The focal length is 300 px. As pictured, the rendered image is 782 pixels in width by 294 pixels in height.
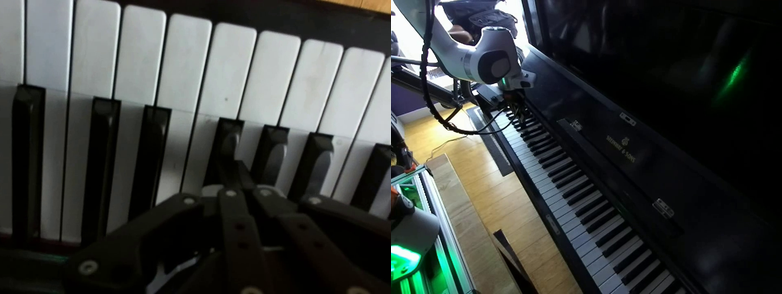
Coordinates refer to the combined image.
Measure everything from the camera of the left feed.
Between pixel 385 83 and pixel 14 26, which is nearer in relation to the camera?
pixel 14 26

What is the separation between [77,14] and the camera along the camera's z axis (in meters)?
0.147

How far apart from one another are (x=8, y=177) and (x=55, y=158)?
3.2 centimetres

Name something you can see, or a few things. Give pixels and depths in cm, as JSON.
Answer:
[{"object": "black key", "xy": [231, 129], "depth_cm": 17.1}]

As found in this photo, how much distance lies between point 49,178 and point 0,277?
0.199ft

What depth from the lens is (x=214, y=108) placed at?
170 millimetres

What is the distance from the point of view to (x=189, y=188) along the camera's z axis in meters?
0.186

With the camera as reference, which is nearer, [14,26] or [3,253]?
[14,26]

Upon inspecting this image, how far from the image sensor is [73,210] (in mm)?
184

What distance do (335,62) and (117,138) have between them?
0.416 ft

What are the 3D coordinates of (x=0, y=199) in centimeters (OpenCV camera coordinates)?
(-12.1, 3.3, 17.7)

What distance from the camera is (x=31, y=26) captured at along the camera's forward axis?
14.7 cm

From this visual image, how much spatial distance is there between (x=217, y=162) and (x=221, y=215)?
0.202 ft

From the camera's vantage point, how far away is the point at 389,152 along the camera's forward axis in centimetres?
18.2

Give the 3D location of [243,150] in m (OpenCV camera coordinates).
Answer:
(0.028, 0.002, 0.179)

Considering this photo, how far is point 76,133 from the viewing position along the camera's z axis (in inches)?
6.61

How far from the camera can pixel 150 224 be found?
103 millimetres
